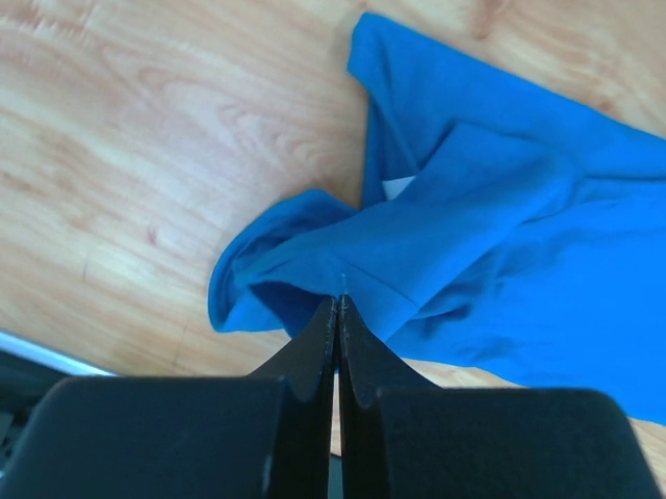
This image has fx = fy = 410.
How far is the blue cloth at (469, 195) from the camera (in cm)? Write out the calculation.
Physical size ≈ 17.3 cm
Edge pixels: (436, 359), (496, 69)
Apparent size = √((496 - 436)² + (359 - 69)²) = 296 px
Depth = focal length · physical size / apparent size = 410 · 17.3 / 296 = 24.0 cm
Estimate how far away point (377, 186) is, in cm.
23.1
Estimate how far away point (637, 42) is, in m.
0.231
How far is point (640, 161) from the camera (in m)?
0.241
